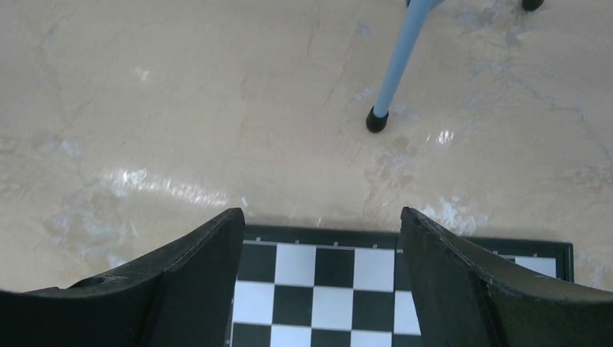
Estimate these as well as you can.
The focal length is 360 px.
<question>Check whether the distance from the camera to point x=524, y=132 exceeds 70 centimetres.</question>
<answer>no</answer>
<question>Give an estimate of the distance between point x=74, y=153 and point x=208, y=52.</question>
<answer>As the crow flies, point x=74, y=153 to point x=208, y=52 is 17.3 centimetres.</answer>
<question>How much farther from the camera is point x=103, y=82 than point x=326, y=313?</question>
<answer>Seen from the camera, point x=103, y=82 lies further off than point x=326, y=313 by about 6.8 centimetres.</answer>
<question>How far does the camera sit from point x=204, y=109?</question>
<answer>Point x=204, y=109 sits 37.1 centimetres from the camera.</answer>
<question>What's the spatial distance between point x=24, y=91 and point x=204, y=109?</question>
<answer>The 3D distance between point x=24, y=91 and point x=204, y=109 comes to 19.7 centimetres.</answer>
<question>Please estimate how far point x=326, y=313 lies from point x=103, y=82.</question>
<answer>Going straight from point x=326, y=313 to point x=103, y=82 covers 32.7 centimetres.</answer>
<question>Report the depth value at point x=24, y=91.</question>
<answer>Point x=24, y=91 is at a depth of 38.9 centimetres.</answer>
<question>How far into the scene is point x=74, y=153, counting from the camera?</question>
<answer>The depth of point x=74, y=153 is 37.6 centimetres.</answer>
